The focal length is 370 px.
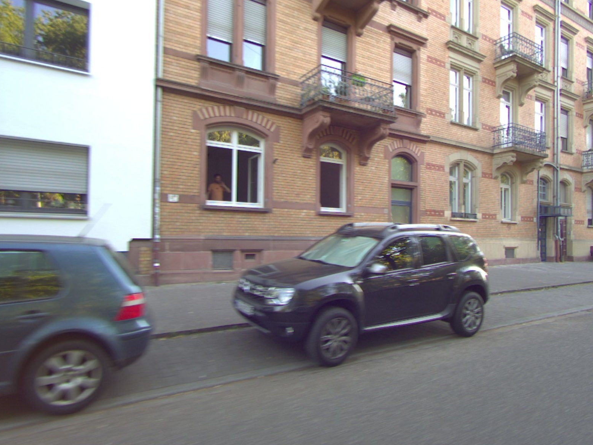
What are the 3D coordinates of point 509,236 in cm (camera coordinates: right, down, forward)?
(953, 59, 1680)

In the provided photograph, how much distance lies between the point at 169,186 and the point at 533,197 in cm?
1691

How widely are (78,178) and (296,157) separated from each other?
5.62 m

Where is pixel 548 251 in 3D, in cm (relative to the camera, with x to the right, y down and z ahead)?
(1241, 138, 1854)

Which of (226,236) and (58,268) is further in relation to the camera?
(226,236)

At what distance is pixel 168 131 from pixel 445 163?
10.4 m

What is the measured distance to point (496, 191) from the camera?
53.4ft

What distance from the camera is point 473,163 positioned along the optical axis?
15502 millimetres

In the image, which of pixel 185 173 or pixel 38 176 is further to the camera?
pixel 185 173

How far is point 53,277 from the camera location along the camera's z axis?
3.14 metres

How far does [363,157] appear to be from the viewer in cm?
1217

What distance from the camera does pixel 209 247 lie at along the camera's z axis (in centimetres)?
946

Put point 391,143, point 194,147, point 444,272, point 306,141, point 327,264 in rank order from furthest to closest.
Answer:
point 391,143, point 306,141, point 194,147, point 444,272, point 327,264

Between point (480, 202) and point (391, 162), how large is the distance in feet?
15.2

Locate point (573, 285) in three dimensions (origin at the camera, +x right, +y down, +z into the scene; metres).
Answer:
(8.04, 1.77, 10.90)

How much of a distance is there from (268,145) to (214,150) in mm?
4970

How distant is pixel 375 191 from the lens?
12.6 metres

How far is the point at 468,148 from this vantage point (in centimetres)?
1527

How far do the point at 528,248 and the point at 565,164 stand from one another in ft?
17.8

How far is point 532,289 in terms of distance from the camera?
32.8ft

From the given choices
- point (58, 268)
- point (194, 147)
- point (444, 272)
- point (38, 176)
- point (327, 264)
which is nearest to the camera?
point (58, 268)

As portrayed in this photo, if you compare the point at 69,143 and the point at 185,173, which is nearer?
the point at 69,143

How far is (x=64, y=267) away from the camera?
10.6 feet
